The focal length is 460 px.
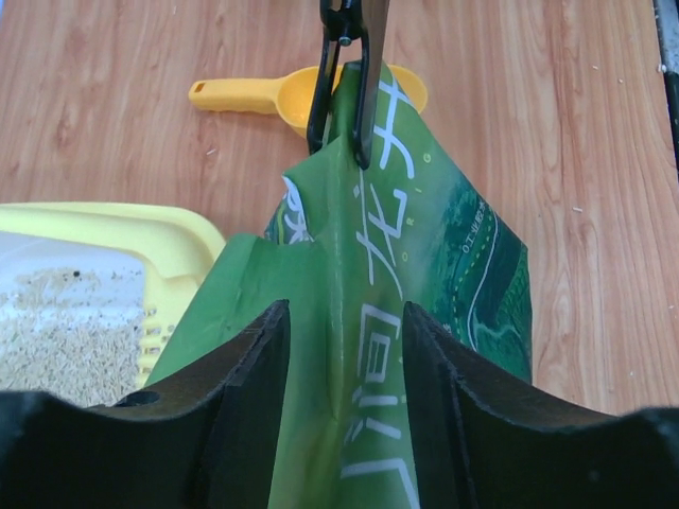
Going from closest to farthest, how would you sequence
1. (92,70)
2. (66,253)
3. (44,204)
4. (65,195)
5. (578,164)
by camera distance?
(578,164), (44,204), (66,253), (65,195), (92,70)

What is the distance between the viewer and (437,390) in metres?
0.082

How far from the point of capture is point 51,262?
44.9 cm

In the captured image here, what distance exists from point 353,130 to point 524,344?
0.143m

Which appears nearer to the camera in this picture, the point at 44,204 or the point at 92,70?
the point at 44,204

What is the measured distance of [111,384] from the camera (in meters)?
0.384

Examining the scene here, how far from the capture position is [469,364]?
0.311 feet

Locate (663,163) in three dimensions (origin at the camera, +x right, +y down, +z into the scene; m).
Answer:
(0.213, -0.060, 0.294)

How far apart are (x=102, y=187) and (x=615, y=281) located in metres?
0.454

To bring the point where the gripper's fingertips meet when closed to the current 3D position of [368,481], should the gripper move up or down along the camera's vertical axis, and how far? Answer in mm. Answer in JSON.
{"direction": "down", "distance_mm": 53}

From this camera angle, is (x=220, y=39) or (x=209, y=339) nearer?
(x=209, y=339)

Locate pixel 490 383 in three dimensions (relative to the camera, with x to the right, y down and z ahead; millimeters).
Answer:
(29, 24, 85)

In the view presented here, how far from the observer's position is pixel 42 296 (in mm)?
444

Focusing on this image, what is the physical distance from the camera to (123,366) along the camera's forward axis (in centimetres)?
38.8

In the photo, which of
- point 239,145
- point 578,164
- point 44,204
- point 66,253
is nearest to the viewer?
point 578,164

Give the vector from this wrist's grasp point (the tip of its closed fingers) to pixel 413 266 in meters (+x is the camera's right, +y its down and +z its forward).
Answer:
(0.028, -0.014, 0.035)

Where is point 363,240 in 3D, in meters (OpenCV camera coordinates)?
(0.008, -0.005, 0.152)

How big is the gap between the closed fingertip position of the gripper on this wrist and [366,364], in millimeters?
18

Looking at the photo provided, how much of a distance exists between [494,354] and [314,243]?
0.357 ft

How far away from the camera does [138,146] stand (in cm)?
45.6

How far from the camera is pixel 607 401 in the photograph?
272 millimetres

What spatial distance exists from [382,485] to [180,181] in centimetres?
35.3

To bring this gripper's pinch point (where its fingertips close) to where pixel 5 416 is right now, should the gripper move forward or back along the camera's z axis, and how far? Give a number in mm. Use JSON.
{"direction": "back", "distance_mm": 117}

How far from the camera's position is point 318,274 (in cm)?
14.5

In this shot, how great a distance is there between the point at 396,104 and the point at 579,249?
0.628ft

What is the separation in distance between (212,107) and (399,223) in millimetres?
302

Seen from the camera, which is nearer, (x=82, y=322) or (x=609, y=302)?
(x=609, y=302)
